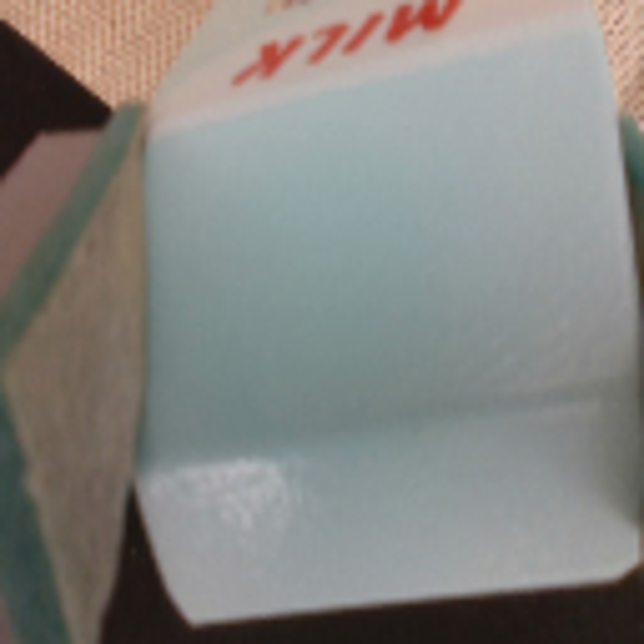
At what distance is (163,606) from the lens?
204 millimetres

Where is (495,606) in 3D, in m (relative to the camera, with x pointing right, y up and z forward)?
(0.059, -0.071, 0.211)

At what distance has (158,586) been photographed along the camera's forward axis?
0.660 ft

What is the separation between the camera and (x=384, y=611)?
0.211 m

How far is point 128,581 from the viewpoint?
0.200 m

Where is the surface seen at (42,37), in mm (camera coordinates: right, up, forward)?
(-66, 52, 147)

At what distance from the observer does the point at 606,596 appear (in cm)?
21.4

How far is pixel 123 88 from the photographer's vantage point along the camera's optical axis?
0.152 meters

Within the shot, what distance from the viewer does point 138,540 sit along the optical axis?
0.194 metres

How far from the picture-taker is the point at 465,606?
0.211 m

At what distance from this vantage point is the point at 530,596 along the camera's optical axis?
0.210m
